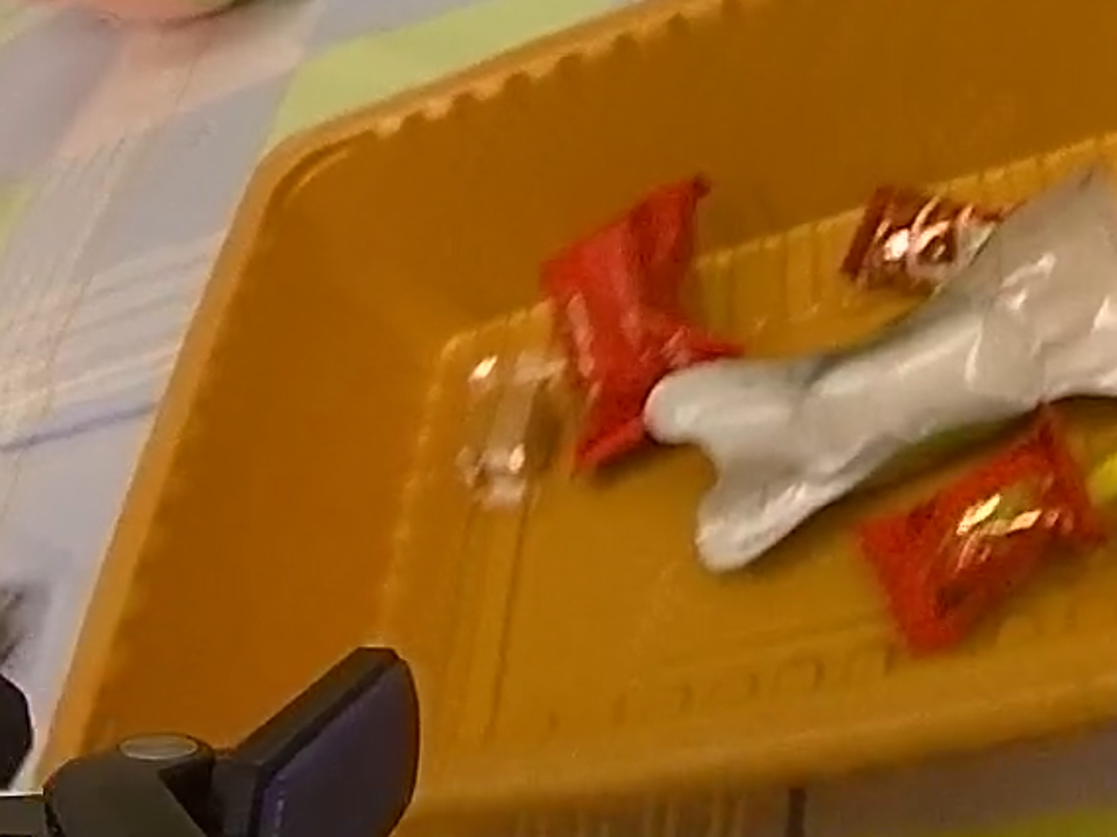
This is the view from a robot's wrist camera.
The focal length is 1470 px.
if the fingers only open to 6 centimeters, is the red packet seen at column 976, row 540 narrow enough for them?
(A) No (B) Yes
B
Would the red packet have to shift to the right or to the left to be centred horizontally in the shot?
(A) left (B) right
A
